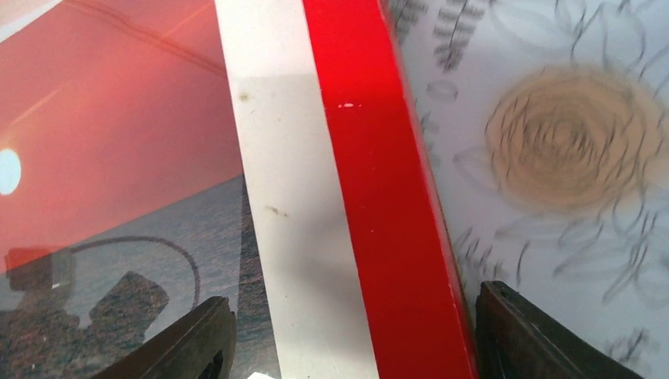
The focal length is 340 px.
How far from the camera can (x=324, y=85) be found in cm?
8.9

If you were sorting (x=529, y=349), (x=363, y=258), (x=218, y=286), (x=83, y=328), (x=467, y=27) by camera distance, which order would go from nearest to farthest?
(x=529, y=349)
(x=363, y=258)
(x=467, y=27)
(x=218, y=286)
(x=83, y=328)

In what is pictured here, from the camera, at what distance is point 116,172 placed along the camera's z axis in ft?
0.493

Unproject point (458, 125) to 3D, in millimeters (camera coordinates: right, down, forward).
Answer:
(37, -19, 102)

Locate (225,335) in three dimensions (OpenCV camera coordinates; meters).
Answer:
(-0.025, 0.033, 0.077)

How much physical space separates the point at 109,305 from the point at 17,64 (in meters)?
0.143

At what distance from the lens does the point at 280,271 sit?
114 mm

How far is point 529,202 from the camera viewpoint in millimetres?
95

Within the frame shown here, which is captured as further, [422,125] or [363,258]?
[422,125]

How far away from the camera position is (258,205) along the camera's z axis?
114 mm

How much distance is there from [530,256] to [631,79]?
0.170 feet

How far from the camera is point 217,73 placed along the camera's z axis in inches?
5.29

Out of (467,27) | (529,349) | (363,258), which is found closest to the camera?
(529,349)

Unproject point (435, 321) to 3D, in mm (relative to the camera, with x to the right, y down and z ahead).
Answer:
(23, 30, 77)

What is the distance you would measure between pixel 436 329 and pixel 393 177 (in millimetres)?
36

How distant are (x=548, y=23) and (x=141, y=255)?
0.540 ft

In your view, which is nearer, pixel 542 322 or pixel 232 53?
pixel 542 322

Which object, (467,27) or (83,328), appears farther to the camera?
(83,328)

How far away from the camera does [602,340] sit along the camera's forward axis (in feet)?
0.286

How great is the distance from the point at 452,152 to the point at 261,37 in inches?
2.84

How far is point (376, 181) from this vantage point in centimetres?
8.4

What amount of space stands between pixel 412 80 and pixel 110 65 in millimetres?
139

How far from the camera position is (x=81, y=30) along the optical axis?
16.6 cm
